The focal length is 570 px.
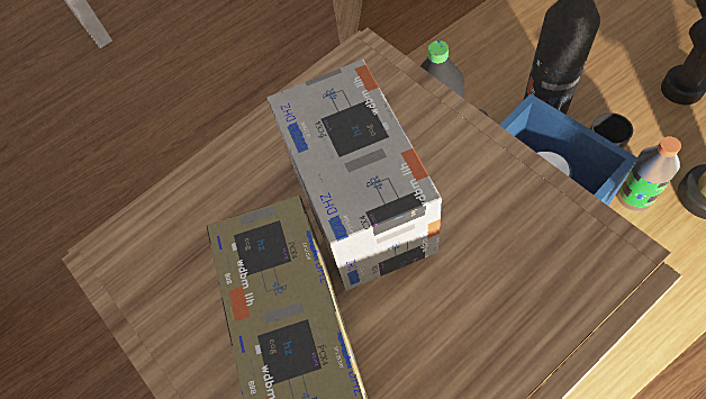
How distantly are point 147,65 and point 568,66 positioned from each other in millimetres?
1761

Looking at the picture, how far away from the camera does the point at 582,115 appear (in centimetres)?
115.3

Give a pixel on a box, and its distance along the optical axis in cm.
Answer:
(359, 173), 33.5 cm

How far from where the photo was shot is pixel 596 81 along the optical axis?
1.189 metres

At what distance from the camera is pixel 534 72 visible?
1066 millimetres

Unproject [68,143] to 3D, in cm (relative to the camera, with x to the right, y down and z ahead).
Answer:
(-107.4, -21.1, 212.4)

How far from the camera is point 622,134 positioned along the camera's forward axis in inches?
41.49

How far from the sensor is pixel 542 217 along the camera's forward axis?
0.394 m

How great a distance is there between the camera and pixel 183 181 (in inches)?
17.30

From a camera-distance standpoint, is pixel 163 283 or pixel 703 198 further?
pixel 703 198

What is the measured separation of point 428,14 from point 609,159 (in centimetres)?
146.3

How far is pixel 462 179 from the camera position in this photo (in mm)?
415

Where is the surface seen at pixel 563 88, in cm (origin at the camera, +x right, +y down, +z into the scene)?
(38.0, -20.1, 105.5)

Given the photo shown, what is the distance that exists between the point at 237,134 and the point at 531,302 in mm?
254

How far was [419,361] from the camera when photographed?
1.167 feet

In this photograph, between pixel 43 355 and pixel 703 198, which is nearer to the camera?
pixel 703 198

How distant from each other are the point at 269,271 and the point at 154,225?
0.500ft

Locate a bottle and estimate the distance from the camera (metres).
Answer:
[564,45], 0.964 metres

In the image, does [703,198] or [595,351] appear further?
[703,198]
